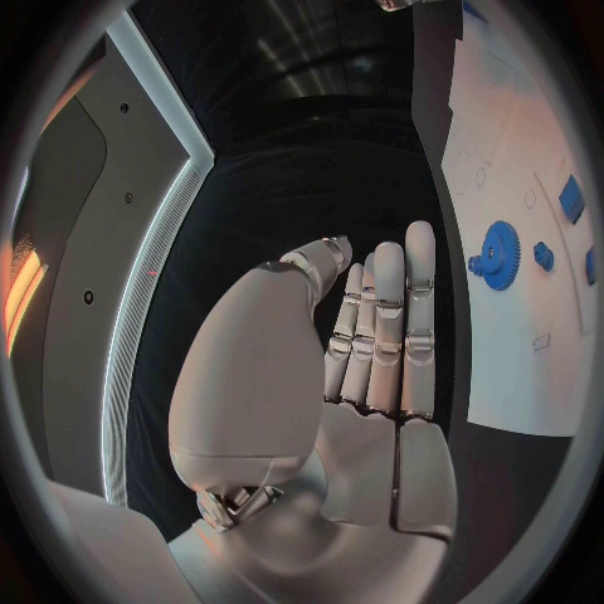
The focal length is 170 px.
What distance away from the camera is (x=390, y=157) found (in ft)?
2.407

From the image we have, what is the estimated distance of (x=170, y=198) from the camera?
1.258m

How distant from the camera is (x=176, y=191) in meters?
1.300
